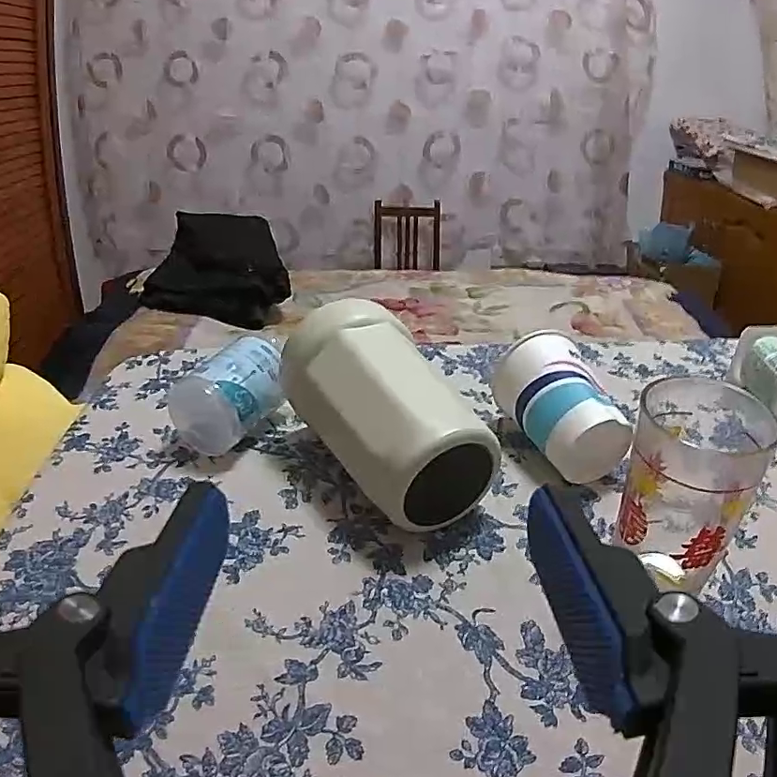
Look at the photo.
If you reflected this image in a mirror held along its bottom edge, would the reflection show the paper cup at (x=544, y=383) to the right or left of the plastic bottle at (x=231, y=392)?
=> right
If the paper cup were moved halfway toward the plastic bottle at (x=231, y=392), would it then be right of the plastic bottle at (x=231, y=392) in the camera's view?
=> yes
